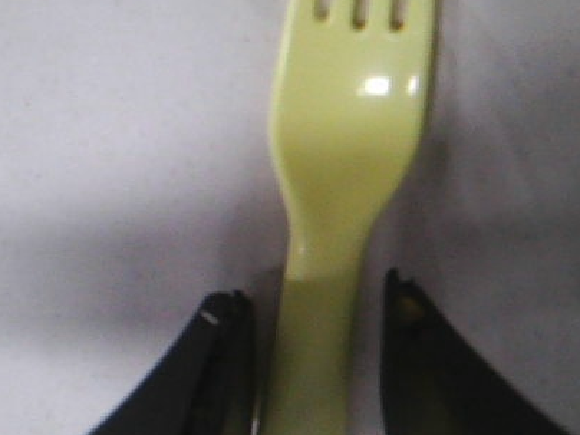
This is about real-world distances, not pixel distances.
distance from the spot at pixel 86,267 to the spot at pixel 142,284?
I get 10mm.
Depth reading at the spot at pixel 142,284?
It's about 127mm away.
What's the range from the camera to the spot at pixel 206,25?
The camera is 114mm from the spot at pixel 206,25.
What's the as-the-crow-flies distance from the spot at pixel 161,207 to the spot at pixel 71,289?
It comes to 22mm.
Give me the depth of the spot at pixel 161,207.
Roughly 123mm from the viewpoint.
Depth-wise, how much farther is the spot at pixel 71,289 than the spot at pixel 305,101?
Roughly 21mm farther from the camera.
